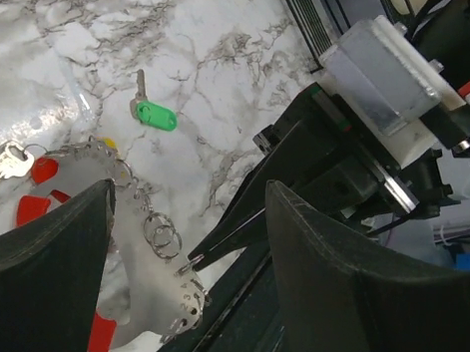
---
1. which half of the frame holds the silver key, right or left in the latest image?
left
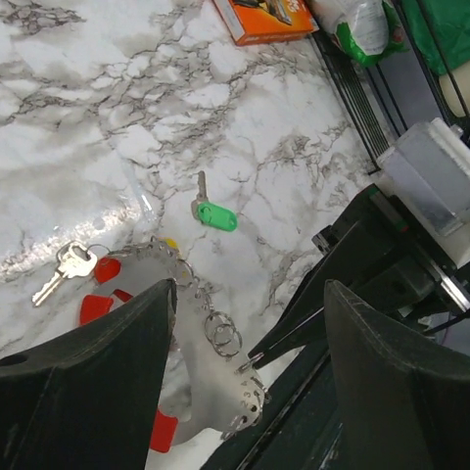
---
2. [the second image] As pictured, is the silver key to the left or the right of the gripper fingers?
left
